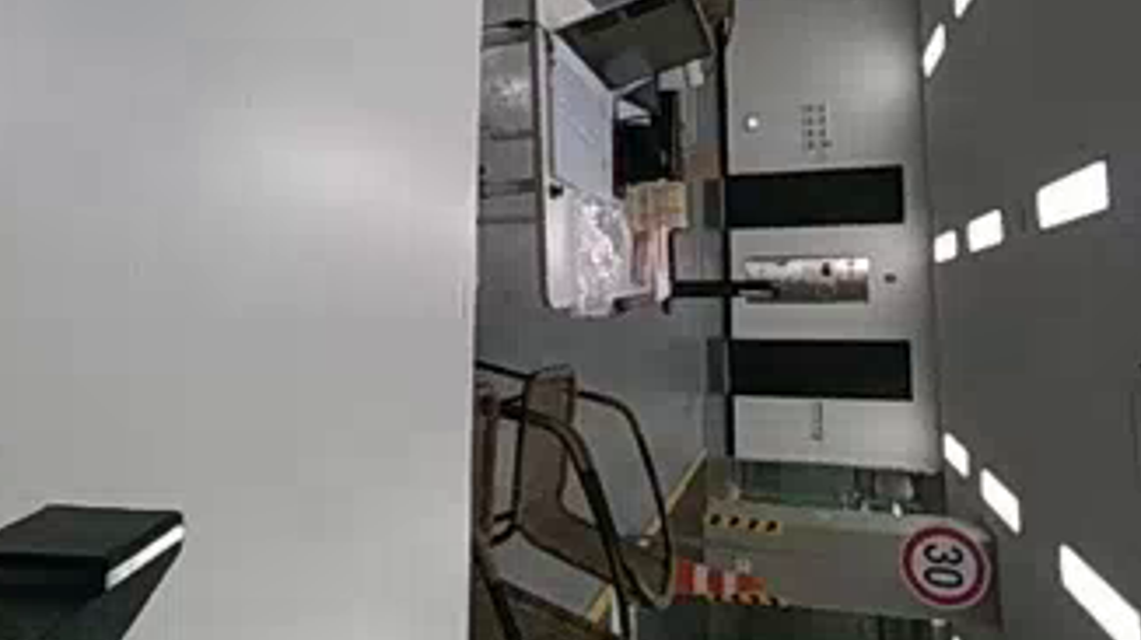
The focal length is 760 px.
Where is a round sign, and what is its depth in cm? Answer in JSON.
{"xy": [946, 561], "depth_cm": 418.4}
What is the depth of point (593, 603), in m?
3.95
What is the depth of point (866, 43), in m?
8.39
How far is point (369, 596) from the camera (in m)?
0.50
